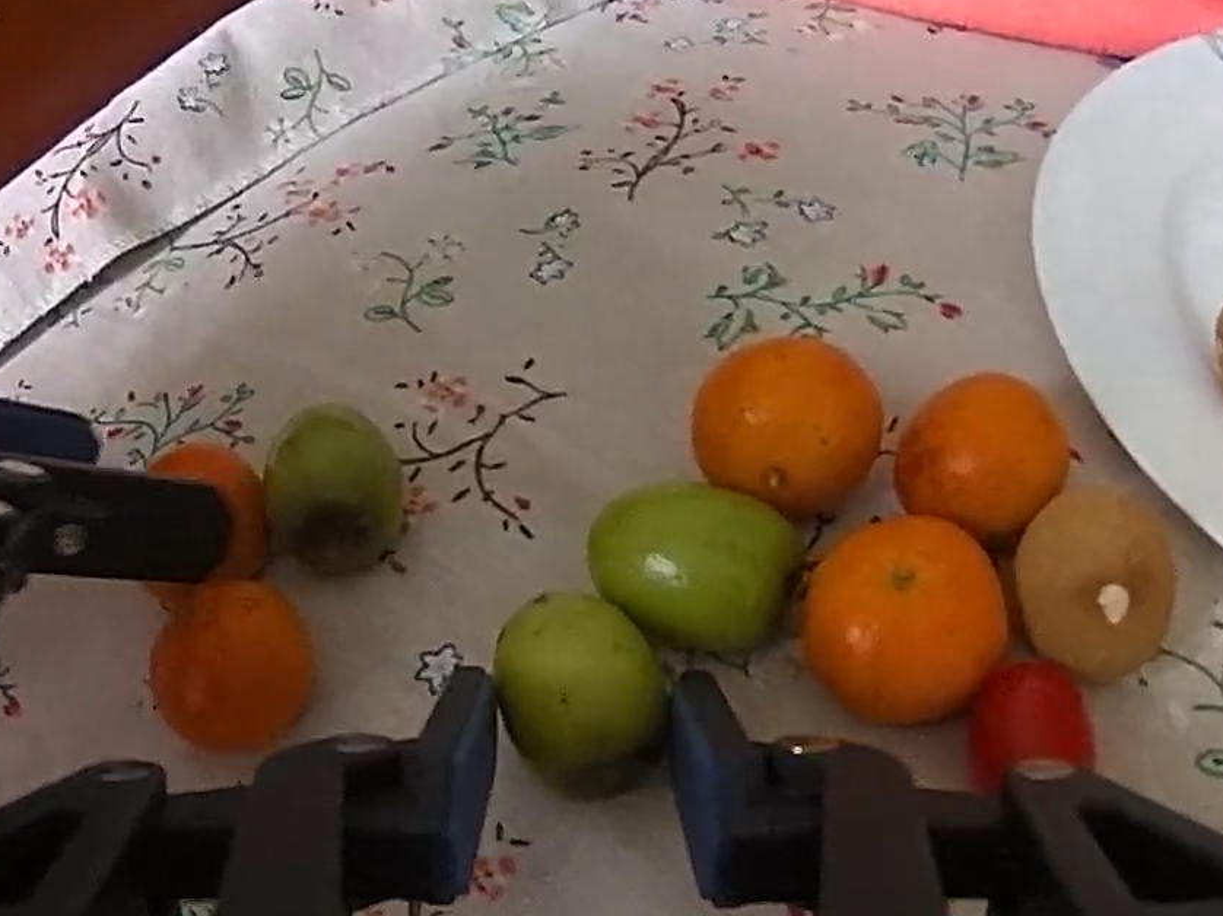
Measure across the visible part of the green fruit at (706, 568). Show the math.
Real size ≈ 3.4 cm
Opposite edges: (591, 530), (786, 595)
Apparent size = √((786 − 591)² + (595 − 530)²) = 206 px
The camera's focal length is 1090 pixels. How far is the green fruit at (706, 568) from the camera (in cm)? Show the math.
Distance = focal length × real size ÷ apparent size = 1090 × 3.4 ÷ 206 = 18.0 cm
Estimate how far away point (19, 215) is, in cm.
29.8
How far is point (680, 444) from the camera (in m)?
0.214
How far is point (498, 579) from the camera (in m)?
0.203
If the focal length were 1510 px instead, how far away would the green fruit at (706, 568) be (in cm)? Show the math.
Distance = focal length × real size ÷ apparent size = 1510 × 3.4 ÷ 206 = 24.9 cm
